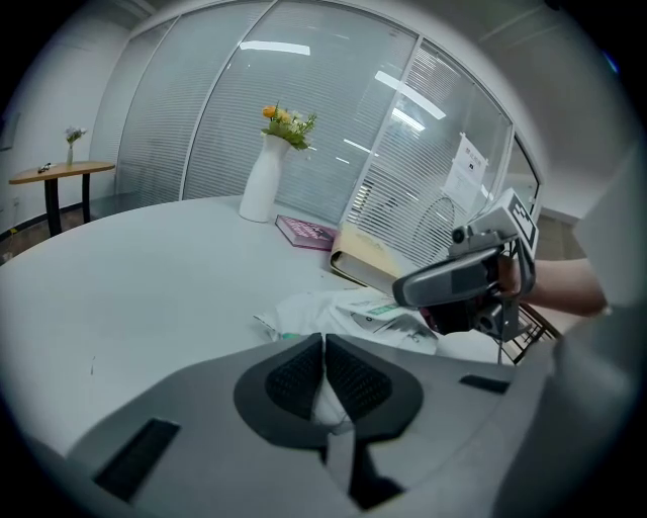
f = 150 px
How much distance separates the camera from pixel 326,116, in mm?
approx. 662 millimetres
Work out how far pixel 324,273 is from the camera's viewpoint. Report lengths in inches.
approx. 11 inches
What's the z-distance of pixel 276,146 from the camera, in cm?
approx. 33 centimetres
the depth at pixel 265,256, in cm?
approx. 26 centimetres
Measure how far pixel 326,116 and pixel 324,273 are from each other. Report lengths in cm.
approx. 90 centimetres
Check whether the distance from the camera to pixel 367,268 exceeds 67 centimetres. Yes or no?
no
